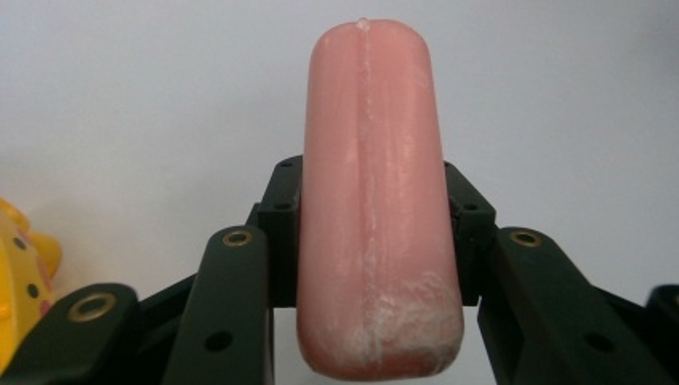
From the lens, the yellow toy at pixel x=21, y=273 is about 5.0 inches away.
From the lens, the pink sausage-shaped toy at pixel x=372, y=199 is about 3.0 inches away.
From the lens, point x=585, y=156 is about 9.3 inches away.
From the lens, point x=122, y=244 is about 7.3 inches away.
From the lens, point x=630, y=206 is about 8.8 inches away.
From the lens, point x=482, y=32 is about 10.8 inches away.
